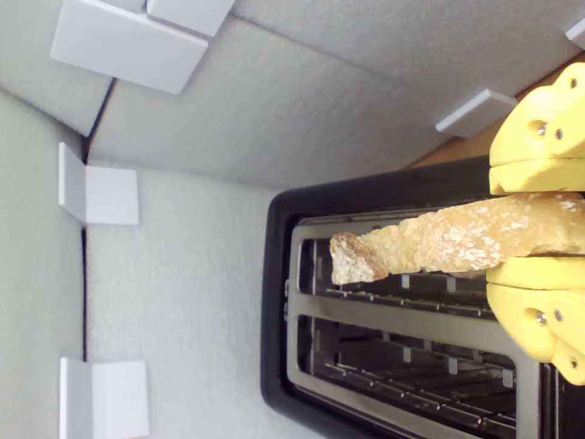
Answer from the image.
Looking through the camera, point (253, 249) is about 58.1 cm away.
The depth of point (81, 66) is 38.2 cm.
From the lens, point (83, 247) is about 46.0 cm away.
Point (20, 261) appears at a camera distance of 36.1 cm.
